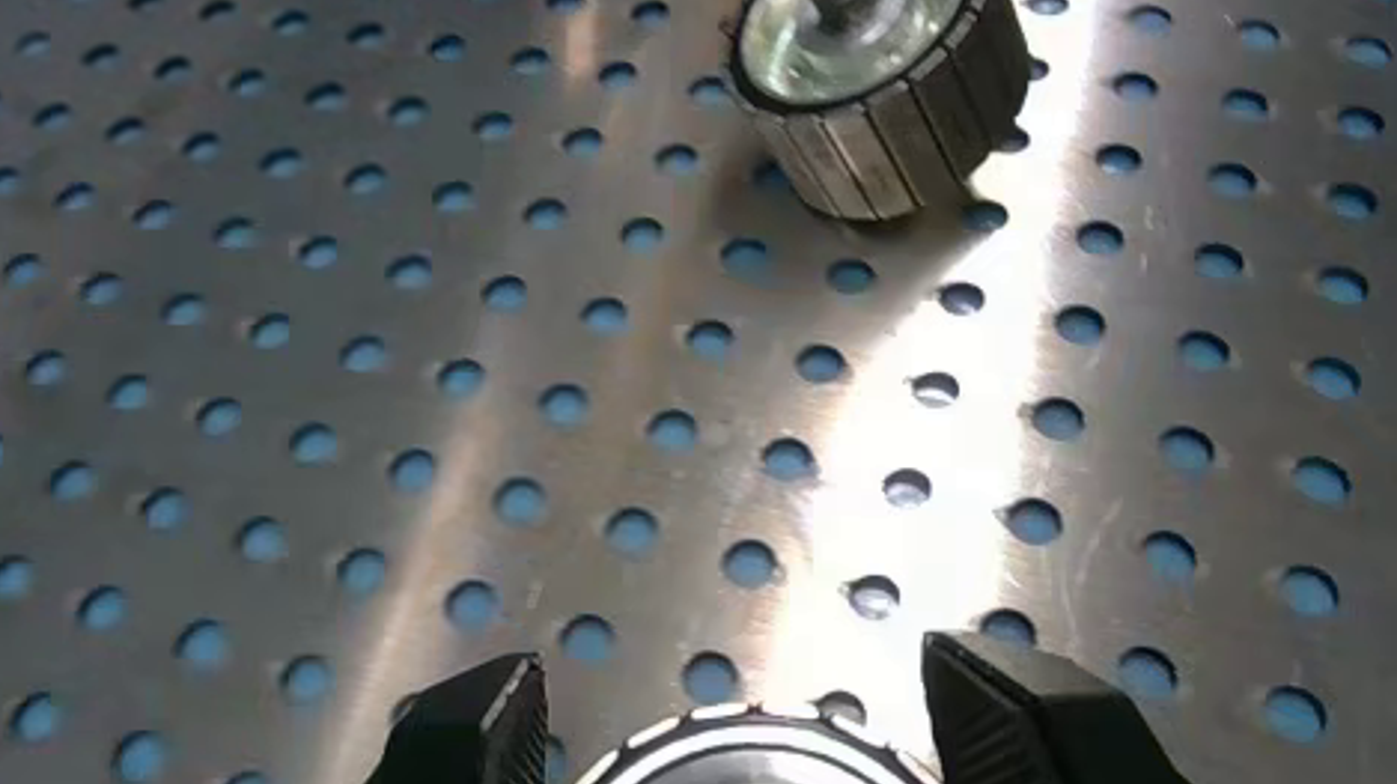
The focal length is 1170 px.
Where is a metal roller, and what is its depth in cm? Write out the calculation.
Position in the image: (877, 52)
Edge pixels: (746, 107), (1015, 17)
Size in the image = √((1015 - 746)² + (107 - 17)²) = 284 px
Physical size ≈ 3.8 cm
Depth = focal length × physical size / size in the image = 1170 × 3.8 / 284 = 15.7 cm
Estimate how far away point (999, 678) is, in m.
0.103
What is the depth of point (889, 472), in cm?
15.2
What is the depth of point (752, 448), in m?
0.157
